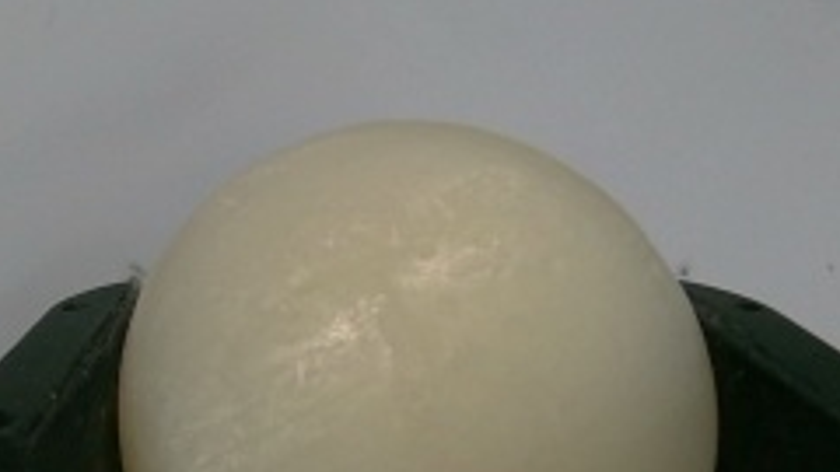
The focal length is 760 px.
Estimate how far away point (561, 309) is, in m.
0.076
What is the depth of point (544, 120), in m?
0.208
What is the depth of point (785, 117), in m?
0.211
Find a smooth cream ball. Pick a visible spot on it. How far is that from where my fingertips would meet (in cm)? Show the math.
Where the fingertips would meet: at (383, 337), depth: about 11.4 cm
Smooth cream ball: at (418, 389), depth: about 7.3 cm
Forward = object depth - fingertip depth = 7.3 - 11.4 = -4.1 cm
Right of the fingertips: about 0.0 cm
Down from the fingertips: about 0.2 cm
Straight-line distance = sqrt(forward^2 + right^2 + down^2) = sqrt((-4.1)^2 + 0.0^2 + 0.2^2) = 4.1 cm
